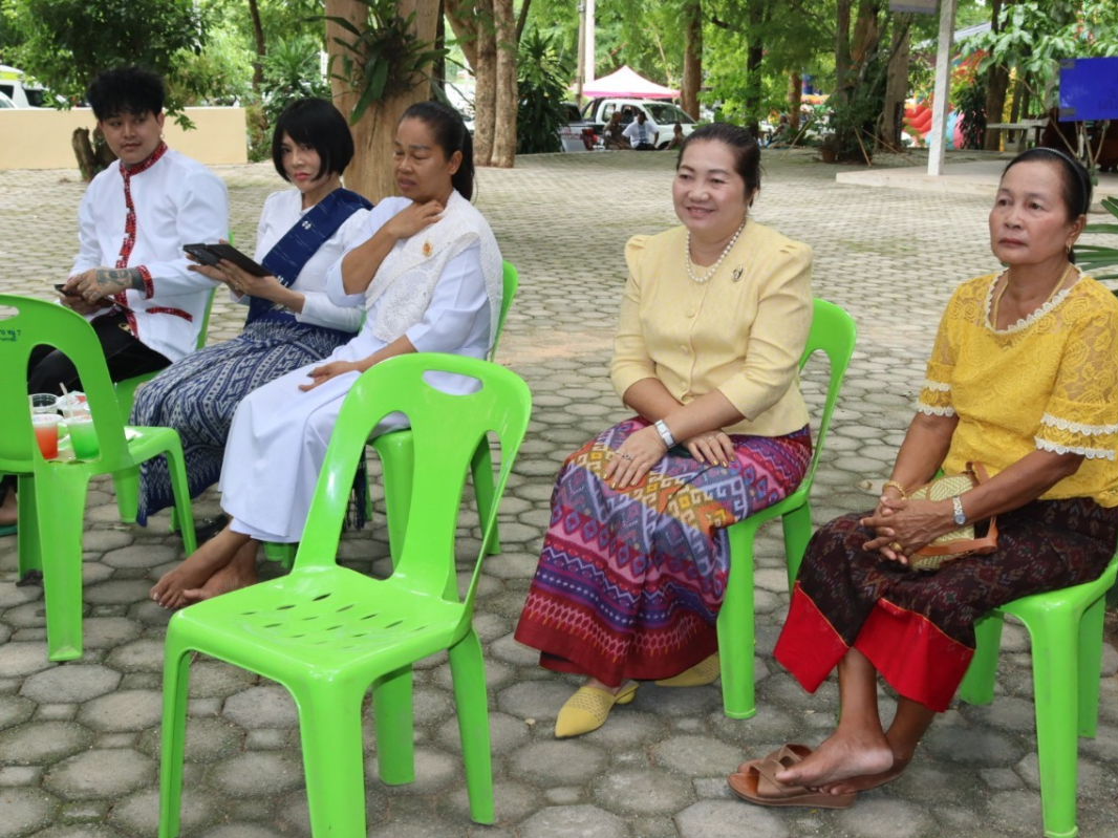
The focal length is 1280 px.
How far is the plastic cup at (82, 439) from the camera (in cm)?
354.5
